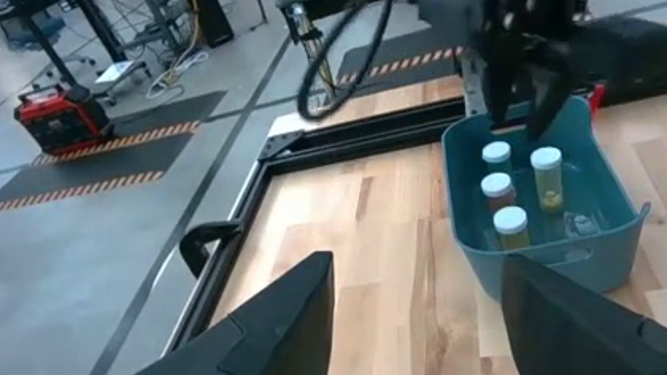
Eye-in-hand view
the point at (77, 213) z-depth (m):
2.93
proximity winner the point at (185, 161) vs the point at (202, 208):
point at (202, 208)
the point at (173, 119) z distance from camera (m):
3.58
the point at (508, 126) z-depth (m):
0.53
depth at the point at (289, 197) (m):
0.69
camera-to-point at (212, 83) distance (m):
3.92
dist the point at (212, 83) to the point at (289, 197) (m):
3.43
